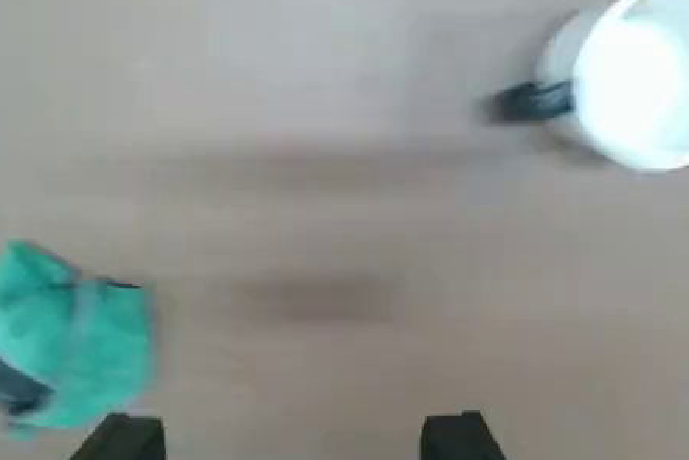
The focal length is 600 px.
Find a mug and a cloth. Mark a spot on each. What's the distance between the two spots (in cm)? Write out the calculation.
Mug: pixel (672, 67), depth: about 35.5 cm
Cloth: pixel (59, 338), depth: about 40.6 cm
Gap across the image: about 42.4 cm
Depth gap = 40.6 - 35.5 = 5.1 cm
Straight-line distance = sqrt(gap across the image^2 + depth gap^2) = sqrt(42.4^2 + 5.1^2) = 42.7 cm
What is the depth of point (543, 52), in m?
0.373
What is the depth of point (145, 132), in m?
0.386
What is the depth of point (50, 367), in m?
0.408
